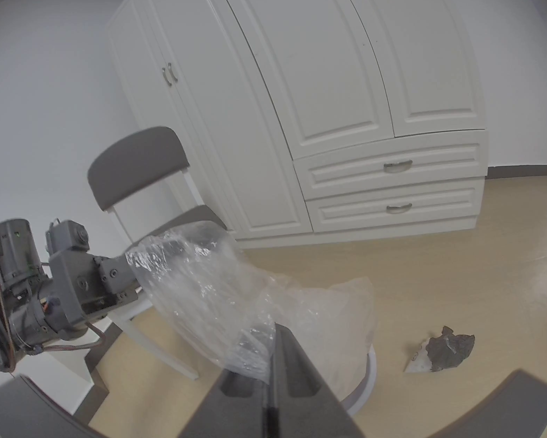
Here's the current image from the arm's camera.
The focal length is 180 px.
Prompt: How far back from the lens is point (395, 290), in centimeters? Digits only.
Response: 53.3

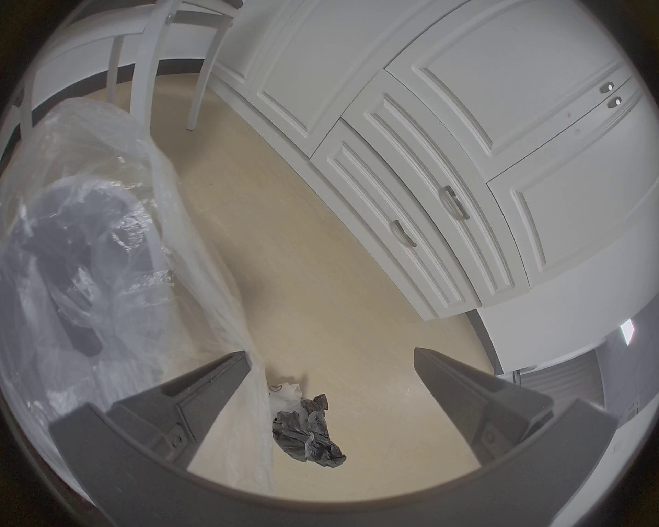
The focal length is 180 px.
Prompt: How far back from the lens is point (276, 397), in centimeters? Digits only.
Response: 24.9

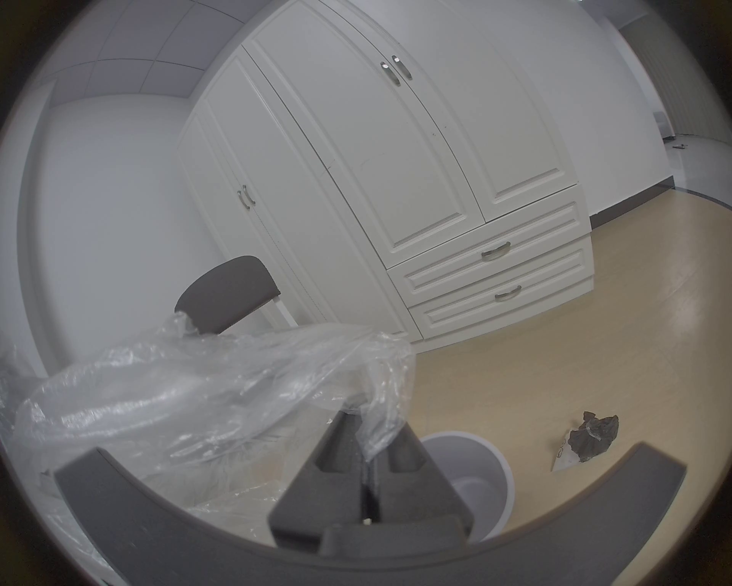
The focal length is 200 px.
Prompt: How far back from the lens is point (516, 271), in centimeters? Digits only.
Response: 61.4

